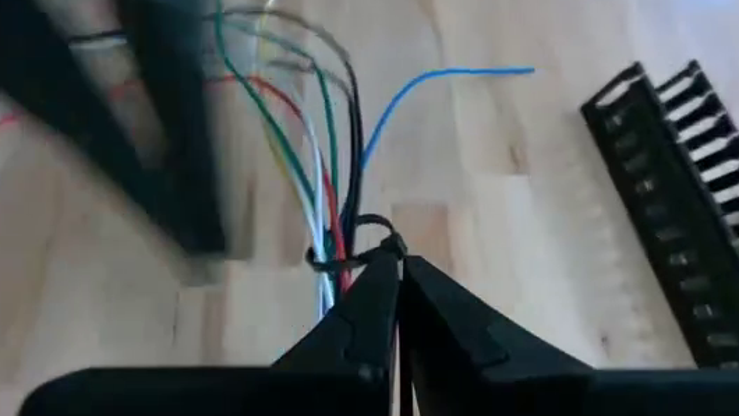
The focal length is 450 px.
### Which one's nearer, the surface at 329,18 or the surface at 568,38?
Pretty sure it's the surface at 329,18.

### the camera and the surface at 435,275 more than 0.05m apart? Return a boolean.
true

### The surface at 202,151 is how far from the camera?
Looks like 0.084m.

